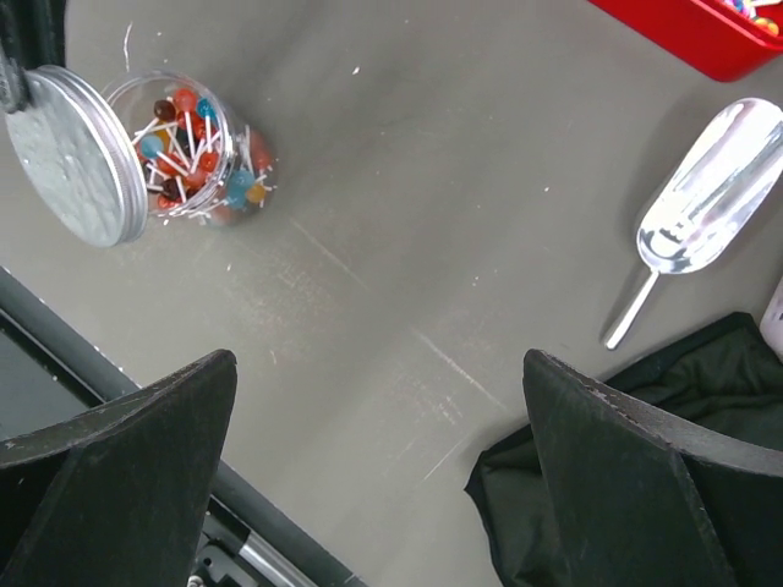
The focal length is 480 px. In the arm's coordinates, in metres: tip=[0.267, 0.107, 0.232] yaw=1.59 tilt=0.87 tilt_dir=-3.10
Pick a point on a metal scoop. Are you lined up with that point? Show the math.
Metal scoop: pixel (729, 170)
Where the gripper would land, going straight down: (392, 321)
Offset right in the picture ≈ 0.217 m
Offset up in the picture ≈ 0.101 m
Picture right, in the arm's axes = (cos(yaw), sin(yaw)) = (cos(1.59), sin(1.59)) = (-0.019, 1.000)
Picture up, in the arm's axes = (-sin(yaw), cos(yaw)) = (-1.000, -0.019)
Move = offset right × picture right + offset up × picture up = 0.217 × (-0.019, 1.000) + 0.101 × (-1.000, -0.019) = (-0.105, 0.215) m
Goal = tip + move = (0.267, 0.107) + (-0.105, 0.215) = (0.162, 0.322) m
Length of the move = √((-0.105)² + 0.215²) = 0.239 m
Lined up (within 0.02 m)? 0.239 ≥ 0.02, so no
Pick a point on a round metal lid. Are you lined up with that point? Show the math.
Round metal lid: pixel (71, 143)
Where the gripper would land, going straight down: (392, 321)
Offset right in the picture ≈ -0.143 m
Offset up in the picture ≈ 0.089 m
Picture right, in the arm's axes = (cos(yaw), sin(yaw)) = (cos(1.59), sin(1.59)) = (-0.019, 1.000)
Picture up, in the arm's axes = (-sin(yaw), cos(yaw)) = (-1.000, -0.019)
Move = offset right × picture right + offset up × picture up = -0.143 × (-0.019, 1.000) + 0.089 × (-1.000, -0.019) = (-0.086, -0.145) m
Goal = tip + move = (0.267, 0.107) + (-0.086, -0.145) = (0.181, -0.038) m
Length of the move = √((-0.086)² + (-0.145)²) = 0.169 m
Lined up (within 0.02 m)? 0.169 ≥ 0.02, so no
